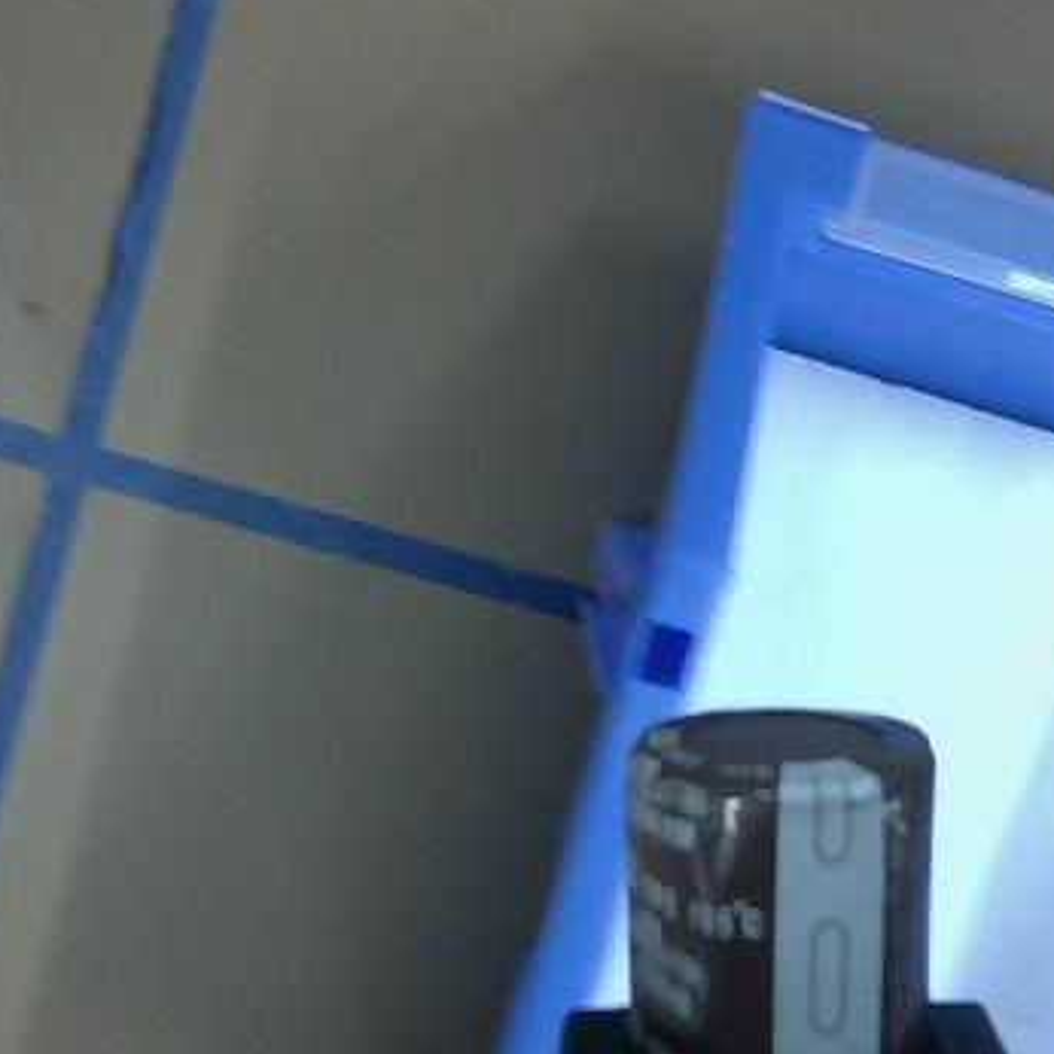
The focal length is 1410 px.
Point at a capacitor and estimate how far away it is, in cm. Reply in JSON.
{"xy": [778, 827], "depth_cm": 13.1}
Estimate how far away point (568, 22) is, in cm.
35.0
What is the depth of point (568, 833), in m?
0.381
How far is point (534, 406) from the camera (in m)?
0.363
